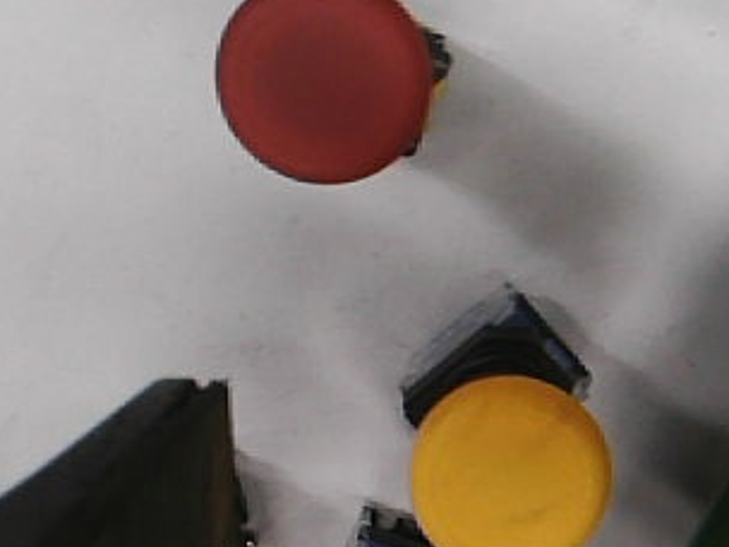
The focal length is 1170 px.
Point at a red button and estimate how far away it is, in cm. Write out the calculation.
Position in the image: (322, 53)
Endpoints: (217, 76), (430, 76)
Span in pixels = 430 - 217 = 213 px
Actual span ≈ 3.8 cm
Distance from the camera = focal length * actual span / span in pixels = 1170 * 3.8 / 213 = 20.9 cm
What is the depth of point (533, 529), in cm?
22.3
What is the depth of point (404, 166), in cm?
28.8
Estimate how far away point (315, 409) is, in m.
0.294
